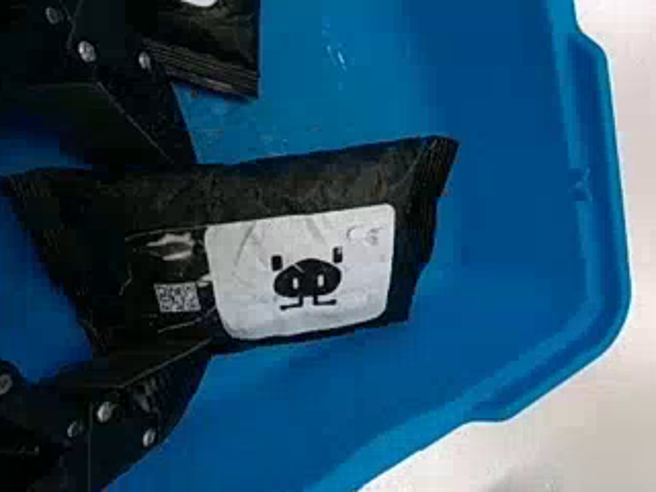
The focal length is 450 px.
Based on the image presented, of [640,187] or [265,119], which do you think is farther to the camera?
[640,187]

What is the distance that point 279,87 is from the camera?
7.28 inches

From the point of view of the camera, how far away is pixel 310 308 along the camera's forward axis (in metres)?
0.164

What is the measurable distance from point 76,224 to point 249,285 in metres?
0.056

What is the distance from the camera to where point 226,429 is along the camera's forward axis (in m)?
0.183

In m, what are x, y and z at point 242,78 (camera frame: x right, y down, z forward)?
(-0.032, -0.064, 0.171)

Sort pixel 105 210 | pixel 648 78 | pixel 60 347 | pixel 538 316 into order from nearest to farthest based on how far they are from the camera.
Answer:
pixel 105 210 → pixel 60 347 → pixel 538 316 → pixel 648 78

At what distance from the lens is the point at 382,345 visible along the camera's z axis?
203 millimetres

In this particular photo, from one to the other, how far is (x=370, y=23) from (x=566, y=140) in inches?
3.84

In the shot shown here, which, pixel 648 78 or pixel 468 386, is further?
pixel 648 78

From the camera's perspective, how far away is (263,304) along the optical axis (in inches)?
6.33

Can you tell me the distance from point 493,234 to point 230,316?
0.127 m

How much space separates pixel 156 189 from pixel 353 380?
0.354ft

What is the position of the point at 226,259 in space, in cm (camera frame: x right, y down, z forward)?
(-3.4, 0.5, 15.3)

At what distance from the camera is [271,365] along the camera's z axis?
0.672 ft

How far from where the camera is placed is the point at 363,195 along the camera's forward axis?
152mm

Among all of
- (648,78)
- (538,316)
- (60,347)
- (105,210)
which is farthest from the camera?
(648,78)

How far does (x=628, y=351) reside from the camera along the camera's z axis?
0.302 metres

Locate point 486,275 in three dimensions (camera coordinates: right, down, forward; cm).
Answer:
(8.0, 1.5, 21.8)

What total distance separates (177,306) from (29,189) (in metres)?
0.056

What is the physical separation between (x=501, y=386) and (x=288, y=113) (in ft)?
0.461

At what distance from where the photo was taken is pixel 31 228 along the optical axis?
145 mm

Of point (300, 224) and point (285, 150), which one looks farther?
point (285, 150)
